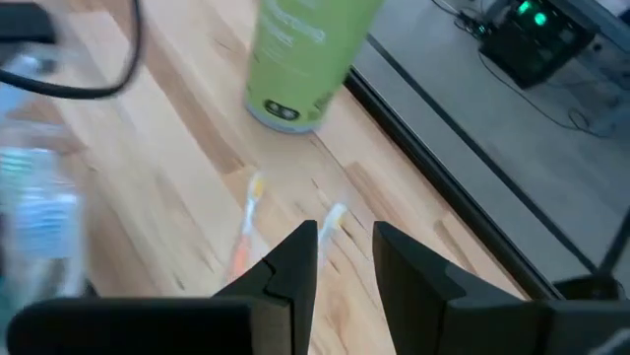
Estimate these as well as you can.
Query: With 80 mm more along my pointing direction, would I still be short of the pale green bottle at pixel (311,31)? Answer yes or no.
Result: Yes.
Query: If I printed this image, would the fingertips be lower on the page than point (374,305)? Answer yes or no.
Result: No.
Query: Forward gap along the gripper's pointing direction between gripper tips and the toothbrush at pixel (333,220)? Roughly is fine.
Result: Roughly 0.21 m.
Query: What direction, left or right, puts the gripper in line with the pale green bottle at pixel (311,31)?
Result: Left.
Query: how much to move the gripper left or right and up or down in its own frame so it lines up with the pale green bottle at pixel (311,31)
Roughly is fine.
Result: Left 0.01 m, up 0.08 m.
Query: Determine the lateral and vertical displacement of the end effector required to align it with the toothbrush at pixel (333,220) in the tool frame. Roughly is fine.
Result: Right 0.01 m, down 0.11 m.
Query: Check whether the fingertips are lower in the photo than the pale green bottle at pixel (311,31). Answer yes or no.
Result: Yes.
